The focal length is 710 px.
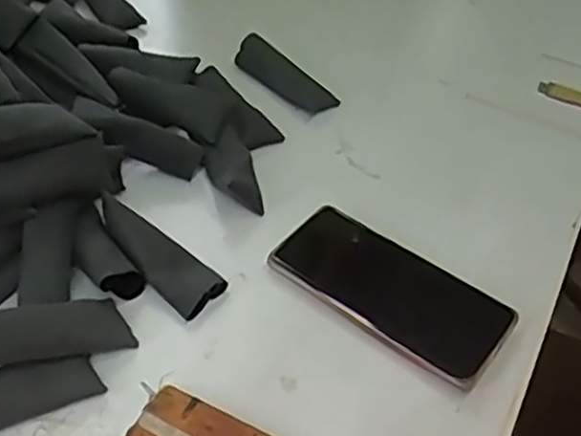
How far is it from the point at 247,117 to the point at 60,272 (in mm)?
216

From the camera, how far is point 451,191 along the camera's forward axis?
23.21 inches

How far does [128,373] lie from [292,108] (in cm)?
29.7

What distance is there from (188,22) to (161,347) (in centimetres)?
47.8

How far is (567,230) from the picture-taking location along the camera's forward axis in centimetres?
55.7

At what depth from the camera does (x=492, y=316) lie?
48.5 cm

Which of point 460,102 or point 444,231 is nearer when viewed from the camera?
point 444,231

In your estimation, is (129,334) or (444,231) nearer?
(129,334)

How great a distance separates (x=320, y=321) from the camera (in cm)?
48.0

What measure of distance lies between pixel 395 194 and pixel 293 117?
12.0 centimetres

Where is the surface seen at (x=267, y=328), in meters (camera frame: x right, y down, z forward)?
(-0.015, 0.073, 0.470)

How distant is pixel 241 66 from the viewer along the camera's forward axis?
0.676 m

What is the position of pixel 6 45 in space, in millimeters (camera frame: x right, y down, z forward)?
(-215, -130, 539)

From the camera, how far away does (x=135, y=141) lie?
553mm

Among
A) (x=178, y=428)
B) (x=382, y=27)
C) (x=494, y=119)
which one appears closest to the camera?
(x=178, y=428)

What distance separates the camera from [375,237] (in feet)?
1.715

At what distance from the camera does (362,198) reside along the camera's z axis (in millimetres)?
558

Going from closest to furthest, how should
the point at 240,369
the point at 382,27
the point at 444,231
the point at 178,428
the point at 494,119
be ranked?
the point at 178,428, the point at 240,369, the point at 444,231, the point at 494,119, the point at 382,27

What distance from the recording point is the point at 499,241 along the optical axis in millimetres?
548

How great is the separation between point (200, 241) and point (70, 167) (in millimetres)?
110

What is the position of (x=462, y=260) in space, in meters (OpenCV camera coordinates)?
(0.125, 0.031, 0.520)

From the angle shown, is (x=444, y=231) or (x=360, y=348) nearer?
(x=360, y=348)

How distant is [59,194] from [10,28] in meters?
0.161
